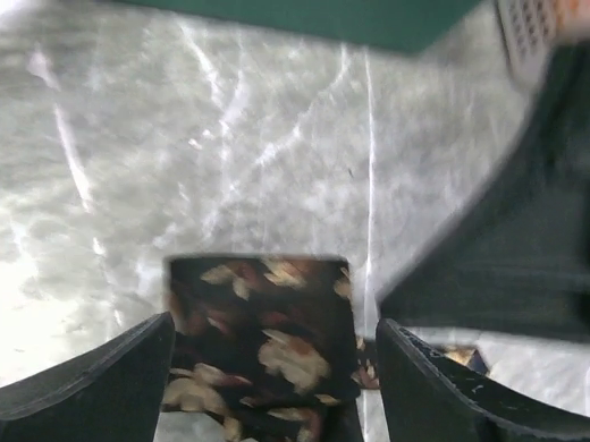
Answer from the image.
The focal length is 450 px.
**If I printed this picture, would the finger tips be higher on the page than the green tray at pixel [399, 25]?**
no

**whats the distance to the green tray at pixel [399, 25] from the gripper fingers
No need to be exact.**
10in

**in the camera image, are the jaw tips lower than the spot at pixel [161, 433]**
no

